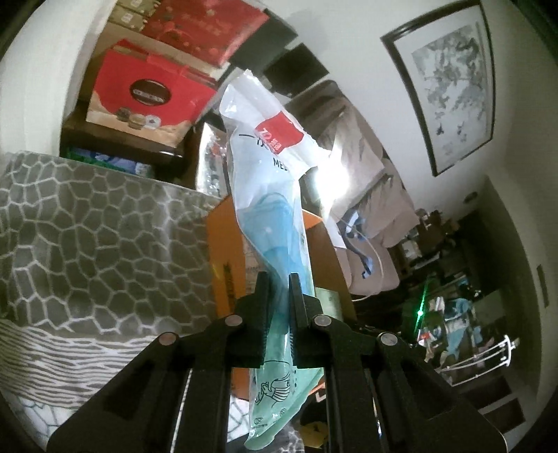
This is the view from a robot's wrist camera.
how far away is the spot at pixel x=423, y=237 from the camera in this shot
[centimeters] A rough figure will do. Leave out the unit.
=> 259
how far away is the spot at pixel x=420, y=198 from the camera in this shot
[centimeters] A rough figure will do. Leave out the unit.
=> 222
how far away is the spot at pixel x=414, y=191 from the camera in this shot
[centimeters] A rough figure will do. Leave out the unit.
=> 204
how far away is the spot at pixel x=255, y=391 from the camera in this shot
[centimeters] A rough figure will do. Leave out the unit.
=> 10
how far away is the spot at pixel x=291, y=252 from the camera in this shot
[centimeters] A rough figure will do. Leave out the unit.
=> 12
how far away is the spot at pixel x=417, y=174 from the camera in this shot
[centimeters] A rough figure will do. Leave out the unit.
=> 178
